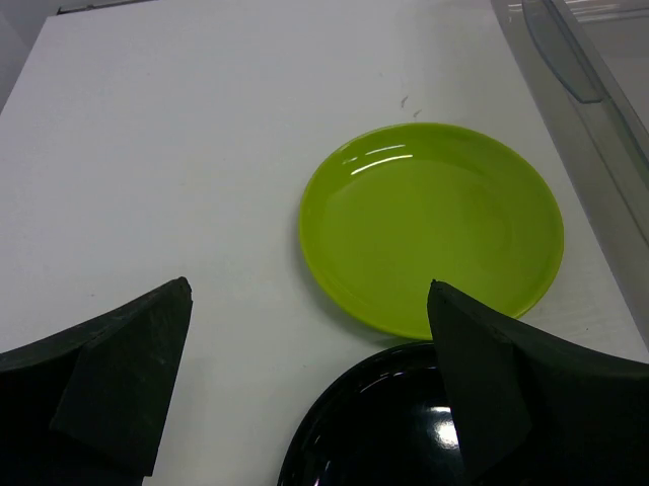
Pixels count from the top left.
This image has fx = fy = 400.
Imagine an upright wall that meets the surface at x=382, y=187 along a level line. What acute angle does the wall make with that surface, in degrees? about 89°
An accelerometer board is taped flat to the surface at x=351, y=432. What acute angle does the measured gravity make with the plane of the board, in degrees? about 70°
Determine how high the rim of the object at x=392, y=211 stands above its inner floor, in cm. about 1.3 cm
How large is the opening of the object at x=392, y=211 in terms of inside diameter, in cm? about 14.2 cm
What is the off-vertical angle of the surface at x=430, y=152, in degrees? about 63°
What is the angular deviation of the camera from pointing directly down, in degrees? about 32°
